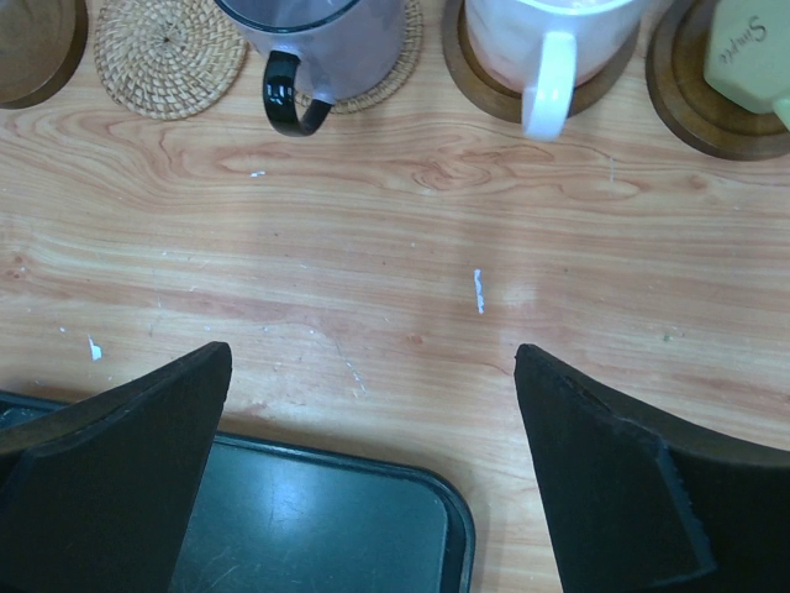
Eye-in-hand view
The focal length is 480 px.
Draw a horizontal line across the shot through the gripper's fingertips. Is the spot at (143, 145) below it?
No.

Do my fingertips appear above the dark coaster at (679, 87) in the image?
No.

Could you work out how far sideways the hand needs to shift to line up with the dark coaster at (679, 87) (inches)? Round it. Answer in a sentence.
The left/right displacement of the dark coaster at (679, 87) relative to the tool tip is 6 in to the right.

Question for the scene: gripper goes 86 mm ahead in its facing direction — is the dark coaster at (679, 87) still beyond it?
Yes.

